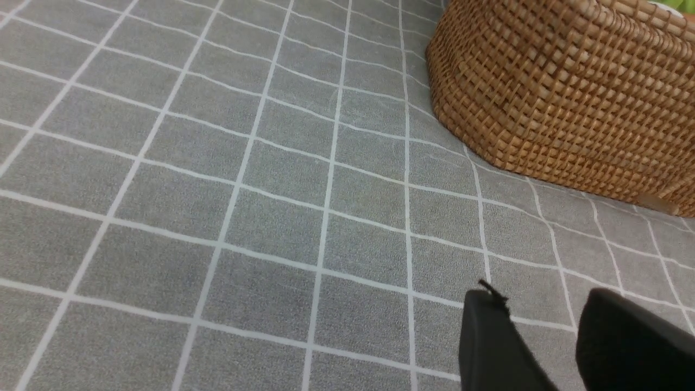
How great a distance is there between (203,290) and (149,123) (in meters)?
0.107

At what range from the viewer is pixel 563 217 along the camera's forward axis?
13.84 inches

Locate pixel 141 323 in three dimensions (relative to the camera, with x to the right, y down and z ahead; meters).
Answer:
(-0.082, 0.048, 0.193)

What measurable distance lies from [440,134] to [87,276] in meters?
0.252

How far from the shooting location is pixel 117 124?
0.842 feet

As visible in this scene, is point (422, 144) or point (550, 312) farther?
point (422, 144)

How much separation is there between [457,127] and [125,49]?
22.6 centimetres

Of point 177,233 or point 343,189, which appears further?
point 343,189

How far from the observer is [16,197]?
8.18 inches

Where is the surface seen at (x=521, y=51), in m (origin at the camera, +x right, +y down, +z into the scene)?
(0.107, -0.094, 0.309)

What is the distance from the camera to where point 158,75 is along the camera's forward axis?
0.294m

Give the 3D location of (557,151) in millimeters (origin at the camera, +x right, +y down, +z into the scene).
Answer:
(143, -35, 341)

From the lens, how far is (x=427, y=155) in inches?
13.37

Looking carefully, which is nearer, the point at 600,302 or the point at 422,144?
the point at 600,302

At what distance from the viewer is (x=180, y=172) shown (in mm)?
250

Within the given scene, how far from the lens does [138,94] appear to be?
27.7 cm

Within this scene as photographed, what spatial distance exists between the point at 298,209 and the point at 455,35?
20.7cm

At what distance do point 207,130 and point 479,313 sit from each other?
0.219 meters

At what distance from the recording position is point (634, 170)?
352mm

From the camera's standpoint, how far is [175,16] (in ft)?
1.123

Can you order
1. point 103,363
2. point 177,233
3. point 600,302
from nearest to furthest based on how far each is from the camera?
point 600,302, point 103,363, point 177,233

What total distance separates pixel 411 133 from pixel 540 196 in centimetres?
10.4

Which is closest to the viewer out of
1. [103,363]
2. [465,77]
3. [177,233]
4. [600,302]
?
[600,302]
